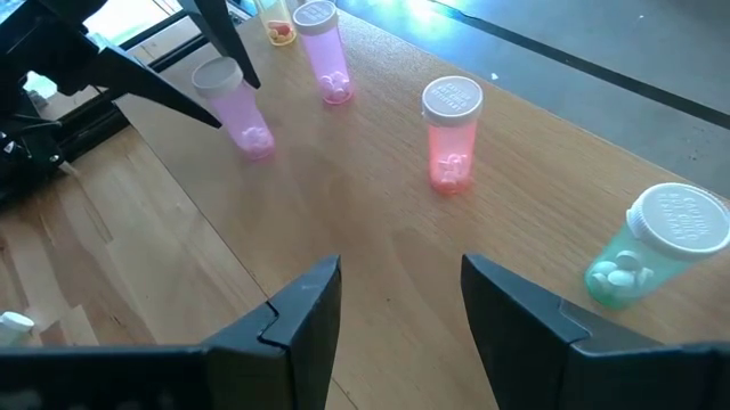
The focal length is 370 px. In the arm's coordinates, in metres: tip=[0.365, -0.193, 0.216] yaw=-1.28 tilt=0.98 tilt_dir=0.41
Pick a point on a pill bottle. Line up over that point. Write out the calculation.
Pill bottle: at (253, 144)
Where the gripper would land: (424, 338)
Error right in the picture: about -0.098 m
Error up in the picture: about 0.120 m
Picture right, in the arm's axes = (cos(yaw), sin(yaw)) = (cos(-1.28), sin(-1.28)) = (0.287, -0.958)
Picture up, in the arm's axes = (-sin(yaw), cos(yaw)) = (0.958, 0.287)
Move = error right * picture right + error up * picture up = -0.098 * (0.287, -0.958) + 0.120 * (0.958, 0.287) = (0.087, 0.128) m
Goal = tip + move = (0.365, -0.193) + (0.087, 0.128) = (0.452, -0.065) m
Distance to move = sqrt(0.087^2 + 0.128^2) = 0.155 m
Lined up before moving (within 0.02 m)? 0.155 >= 0.02, so no
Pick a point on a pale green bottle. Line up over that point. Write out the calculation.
Pale green bottle: at (656, 246)
Where the gripper would land: (424, 338)
Error right in the picture: about 0.078 m
Error up in the picture: about 0.009 m
Picture right, in the arm's axes = (cos(yaw), sin(yaw)) = (cos(-1.28), sin(-1.28)) = (0.287, -0.958)
Picture up, in the arm's axes = (-sin(yaw), cos(yaw)) = (0.958, 0.287)
Move = error right * picture right + error up * picture up = 0.078 * (0.287, -0.958) + 0.009 * (0.958, 0.287) = (0.031, -0.072) m
Goal = tip + move = (0.365, -0.193) + (0.031, -0.072) = (0.396, -0.265) m
Distance to move = sqrt(0.031^2 + (-0.072)^2) = 0.078 m
Lined up before moving (within 0.02 m)? 0.078 >= 0.02, so no
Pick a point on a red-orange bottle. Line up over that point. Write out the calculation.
Red-orange bottle: at (449, 130)
Where the gripper would land: (424, 338)
Error right in the picture: about 0.020 m
Error up in the picture: about 0.075 m
Picture right, in the arm's axes = (cos(yaw), sin(yaw)) = (cos(-1.28), sin(-1.28)) = (0.287, -0.958)
Picture up, in the arm's axes = (-sin(yaw), cos(yaw)) = (0.958, 0.287)
Move = error right * picture right + error up * picture up = 0.020 * (0.287, -0.958) + 0.075 * (0.958, 0.287) = (0.078, 0.002) m
Goal = tip + move = (0.365, -0.193) + (0.078, 0.002) = (0.443, -0.191) m
Distance to move = sqrt(0.078^2 + 0.002^2) = 0.078 m
Lined up before moving (within 0.02 m)? 0.078 >= 0.02, so no
